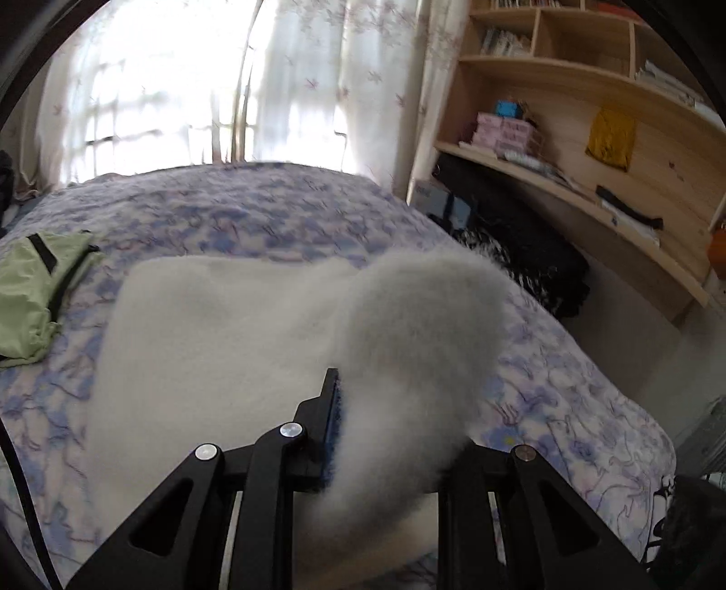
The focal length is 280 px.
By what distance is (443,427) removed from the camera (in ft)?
0.25

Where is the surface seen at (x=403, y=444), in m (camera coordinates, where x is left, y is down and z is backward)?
(-0.012, 0.039, -0.073)

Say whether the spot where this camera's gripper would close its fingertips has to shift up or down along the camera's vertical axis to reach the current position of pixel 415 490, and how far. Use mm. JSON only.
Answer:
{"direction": "down", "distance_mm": 17}

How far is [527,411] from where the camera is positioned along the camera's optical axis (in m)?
0.28

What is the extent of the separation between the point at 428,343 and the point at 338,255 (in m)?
0.43

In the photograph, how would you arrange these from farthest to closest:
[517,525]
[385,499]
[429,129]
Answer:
1. [429,129]
2. [385,499]
3. [517,525]

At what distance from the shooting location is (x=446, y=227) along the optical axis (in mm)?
1138

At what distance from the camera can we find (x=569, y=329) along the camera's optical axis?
912 millimetres

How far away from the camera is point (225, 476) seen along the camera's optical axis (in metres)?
0.06

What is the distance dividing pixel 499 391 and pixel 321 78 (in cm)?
127.9

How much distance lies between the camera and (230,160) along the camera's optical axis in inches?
39.91

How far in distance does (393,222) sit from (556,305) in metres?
0.68

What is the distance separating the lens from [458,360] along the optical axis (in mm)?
87

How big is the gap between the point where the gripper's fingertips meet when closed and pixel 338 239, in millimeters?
455

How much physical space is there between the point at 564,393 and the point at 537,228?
0.68m

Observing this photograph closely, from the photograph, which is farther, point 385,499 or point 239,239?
point 239,239

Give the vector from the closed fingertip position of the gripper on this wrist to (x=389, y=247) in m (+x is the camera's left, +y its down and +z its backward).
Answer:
(-0.057, -0.158, -0.427)

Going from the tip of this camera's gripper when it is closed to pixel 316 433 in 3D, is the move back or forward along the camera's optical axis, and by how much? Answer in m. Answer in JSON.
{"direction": "back", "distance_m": 0.052}

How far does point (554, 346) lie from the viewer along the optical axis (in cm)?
41.0

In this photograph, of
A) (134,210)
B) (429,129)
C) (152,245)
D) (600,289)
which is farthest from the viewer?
(429,129)

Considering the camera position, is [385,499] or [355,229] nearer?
[385,499]

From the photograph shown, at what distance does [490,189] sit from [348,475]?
1.07 metres

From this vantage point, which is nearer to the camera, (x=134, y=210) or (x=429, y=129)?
(x=134, y=210)

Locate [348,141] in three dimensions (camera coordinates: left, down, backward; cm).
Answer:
(6.4, -81.1, -118.9)

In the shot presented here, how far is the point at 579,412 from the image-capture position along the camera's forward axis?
0.939 ft

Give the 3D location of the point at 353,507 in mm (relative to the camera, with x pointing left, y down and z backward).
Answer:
(2, 56, -64)

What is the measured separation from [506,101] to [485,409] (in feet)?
3.91
